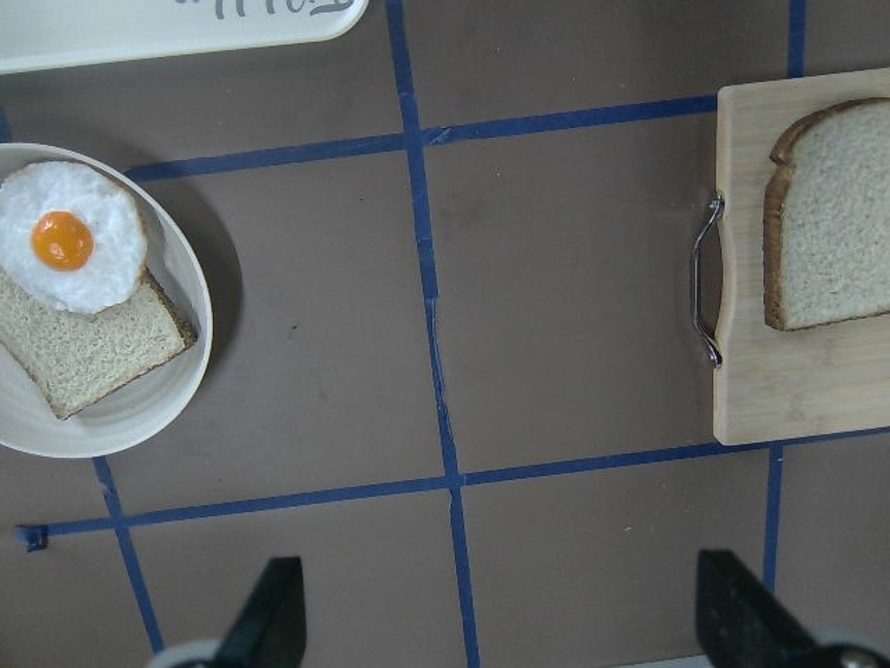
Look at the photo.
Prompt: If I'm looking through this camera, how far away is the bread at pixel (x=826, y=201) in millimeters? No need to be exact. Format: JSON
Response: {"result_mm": 391}

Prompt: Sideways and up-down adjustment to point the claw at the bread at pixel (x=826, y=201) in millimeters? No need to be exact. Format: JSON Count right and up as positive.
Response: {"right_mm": 217, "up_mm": 112}

